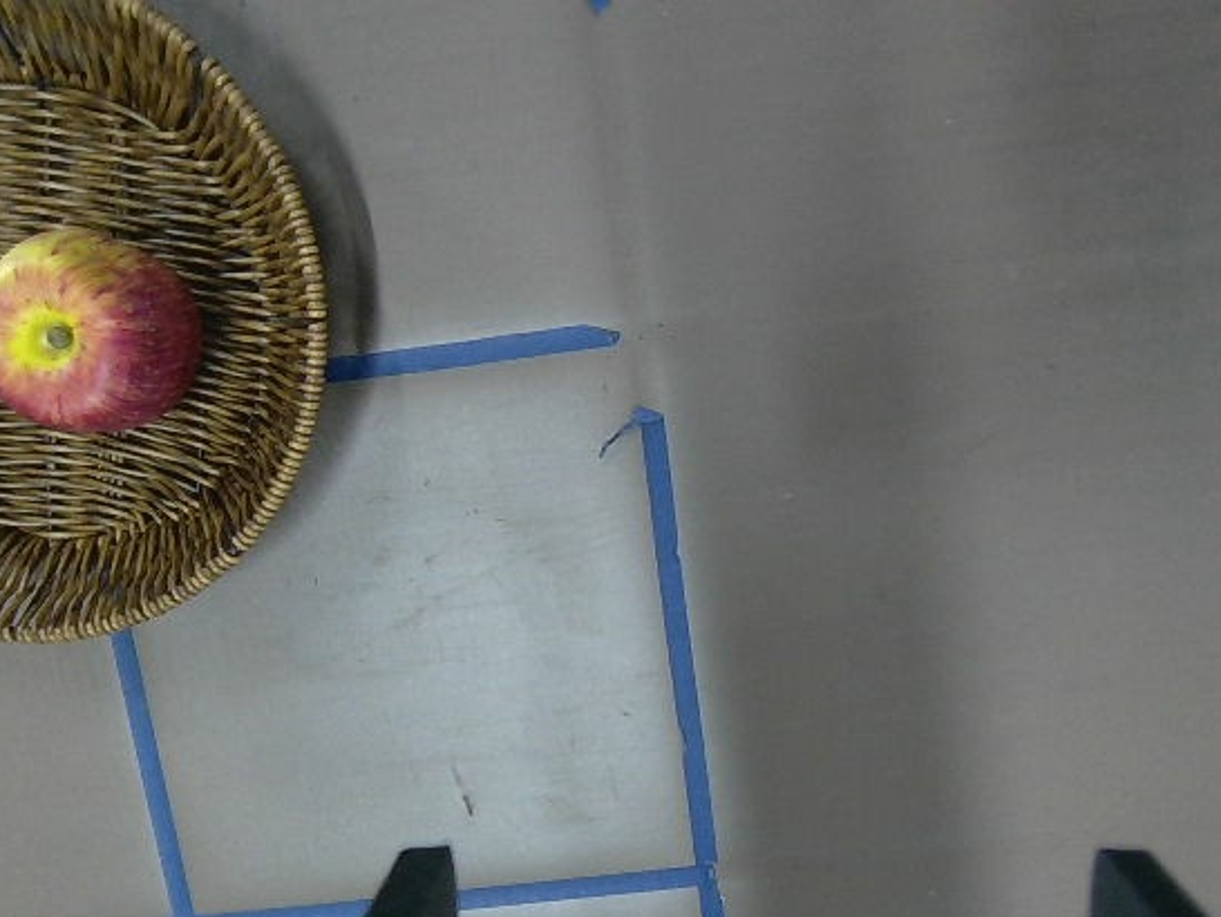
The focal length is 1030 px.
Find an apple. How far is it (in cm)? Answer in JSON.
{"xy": [90, 329], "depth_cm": 35.0}
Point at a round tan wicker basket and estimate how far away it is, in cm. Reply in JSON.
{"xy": [90, 117], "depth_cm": 39.7}
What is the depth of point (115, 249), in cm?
36.4
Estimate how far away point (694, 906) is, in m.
0.455
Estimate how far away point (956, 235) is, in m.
0.403
